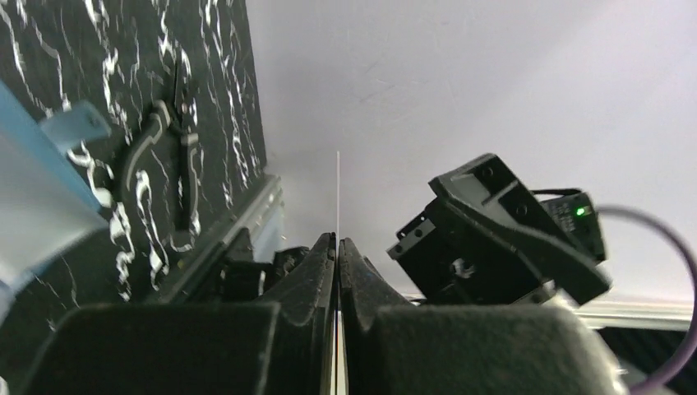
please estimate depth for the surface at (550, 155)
Around 62.0 cm
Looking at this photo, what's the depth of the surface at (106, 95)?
Around 27.4 cm
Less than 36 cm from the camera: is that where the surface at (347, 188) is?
Nope
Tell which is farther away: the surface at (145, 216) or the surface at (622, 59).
The surface at (622, 59)
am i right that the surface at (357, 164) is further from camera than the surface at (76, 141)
Yep
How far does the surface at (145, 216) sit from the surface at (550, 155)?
Around 62.9 cm
